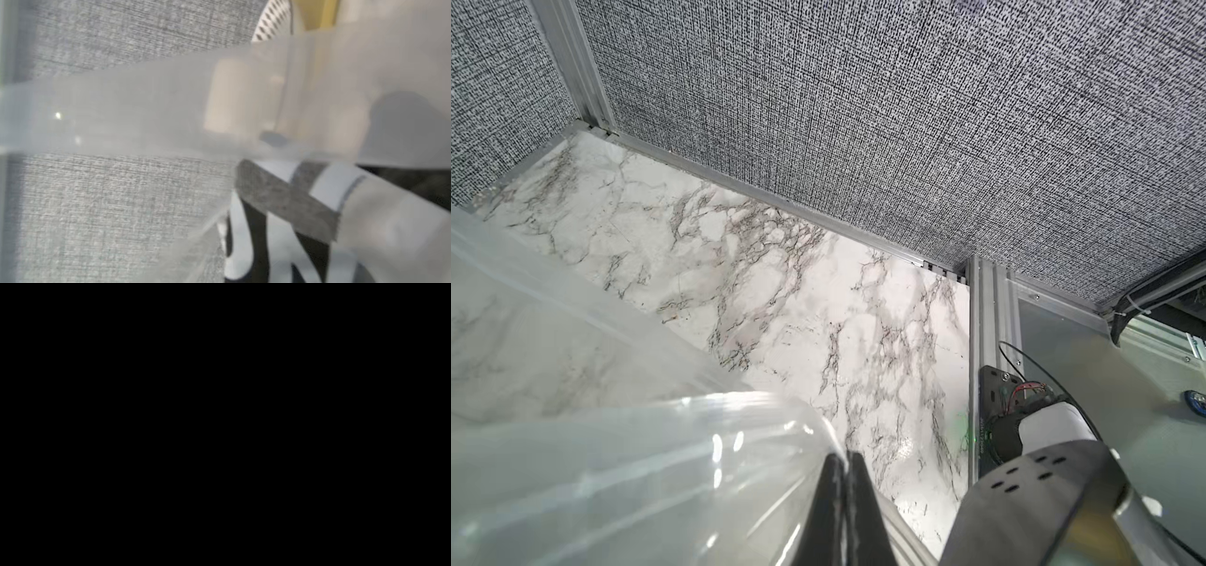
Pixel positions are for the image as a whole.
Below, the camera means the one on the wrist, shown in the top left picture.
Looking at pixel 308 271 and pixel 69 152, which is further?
pixel 69 152

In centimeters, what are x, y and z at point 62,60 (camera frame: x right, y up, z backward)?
(-24.1, 11.3, -48.5)

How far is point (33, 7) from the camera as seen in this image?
0.468m

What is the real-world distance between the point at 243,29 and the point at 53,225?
44.1cm

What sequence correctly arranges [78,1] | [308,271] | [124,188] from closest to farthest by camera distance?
[308,271]
[78,1]
[124,188]

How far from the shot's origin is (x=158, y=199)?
0.542 metres

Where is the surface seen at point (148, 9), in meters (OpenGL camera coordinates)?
(-0.117, 0.191, -0.490)

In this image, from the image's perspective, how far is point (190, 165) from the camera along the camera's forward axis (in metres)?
0.540

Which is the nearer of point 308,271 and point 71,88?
point 308,271

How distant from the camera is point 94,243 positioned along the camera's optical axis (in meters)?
0.538

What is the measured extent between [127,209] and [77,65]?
22.9 cm

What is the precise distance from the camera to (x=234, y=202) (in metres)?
0.100

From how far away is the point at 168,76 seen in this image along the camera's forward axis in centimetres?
47.8

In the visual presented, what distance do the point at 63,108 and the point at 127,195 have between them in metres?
0.159

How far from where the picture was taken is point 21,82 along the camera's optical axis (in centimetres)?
48.1

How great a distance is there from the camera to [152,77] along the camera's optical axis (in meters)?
0.489

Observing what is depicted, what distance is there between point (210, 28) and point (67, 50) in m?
0.217
